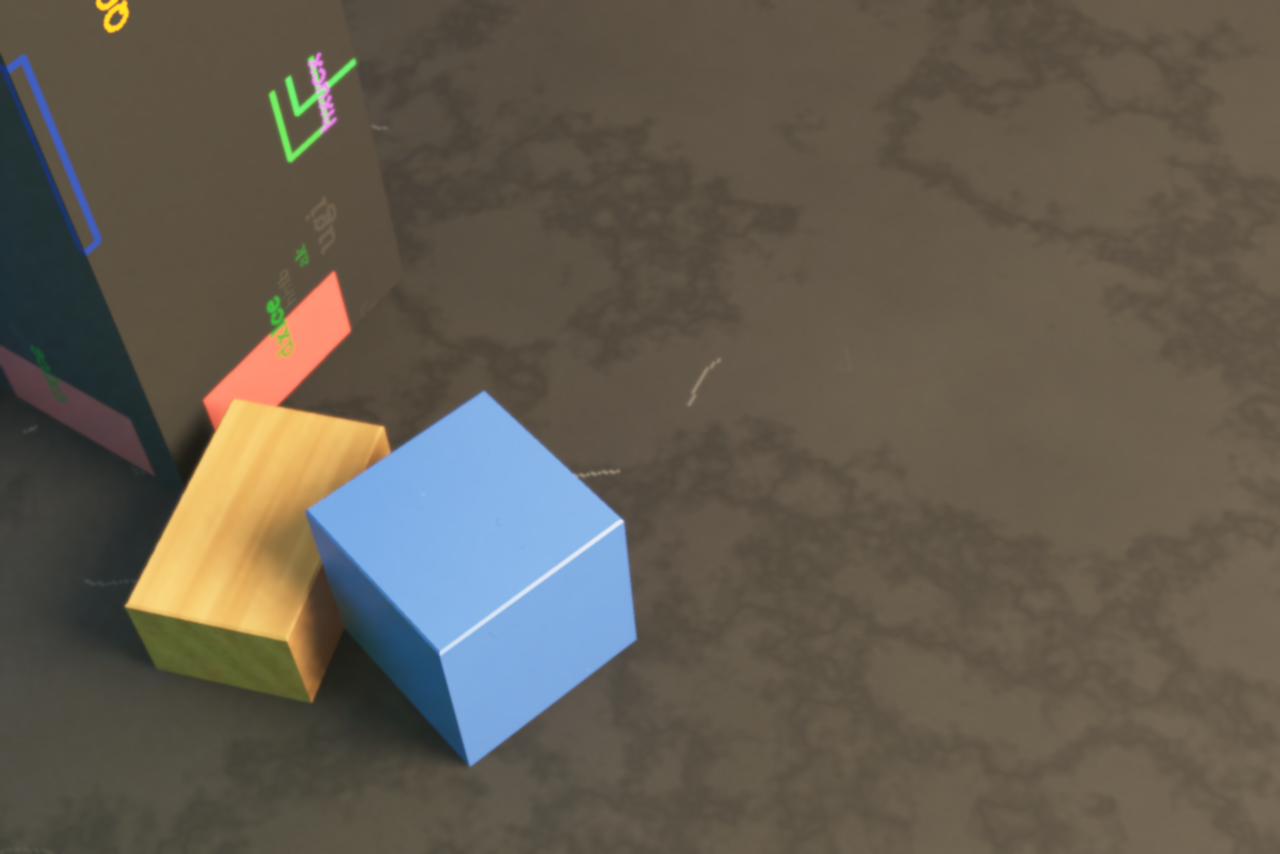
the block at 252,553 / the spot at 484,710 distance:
6 cm.
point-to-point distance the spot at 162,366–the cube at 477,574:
9 cm.
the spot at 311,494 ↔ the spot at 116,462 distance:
6 cm.
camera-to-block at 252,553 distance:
35 cm.
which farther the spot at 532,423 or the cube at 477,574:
The spot at 532,423.
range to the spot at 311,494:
36 cm.
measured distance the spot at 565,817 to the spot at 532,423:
9 cm.
